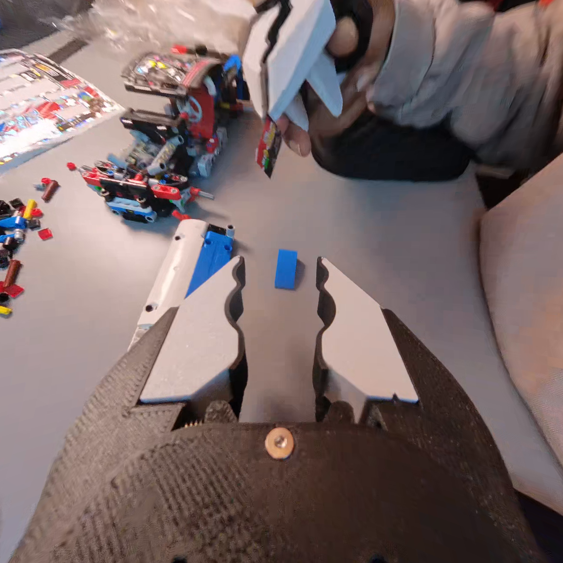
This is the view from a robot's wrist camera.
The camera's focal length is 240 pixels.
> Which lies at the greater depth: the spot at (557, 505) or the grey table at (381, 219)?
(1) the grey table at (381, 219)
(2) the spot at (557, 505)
1
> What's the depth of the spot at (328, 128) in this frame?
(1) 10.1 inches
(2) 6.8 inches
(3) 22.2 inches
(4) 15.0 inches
1
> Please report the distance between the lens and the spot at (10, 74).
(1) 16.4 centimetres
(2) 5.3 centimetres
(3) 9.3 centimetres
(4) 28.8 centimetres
4
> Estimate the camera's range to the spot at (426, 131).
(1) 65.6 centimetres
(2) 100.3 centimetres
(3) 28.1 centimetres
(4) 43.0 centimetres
3
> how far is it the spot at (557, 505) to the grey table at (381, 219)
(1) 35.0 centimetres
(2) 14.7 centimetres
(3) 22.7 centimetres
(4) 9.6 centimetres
3
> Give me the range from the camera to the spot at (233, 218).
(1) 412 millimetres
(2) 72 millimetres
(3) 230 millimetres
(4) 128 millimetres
3
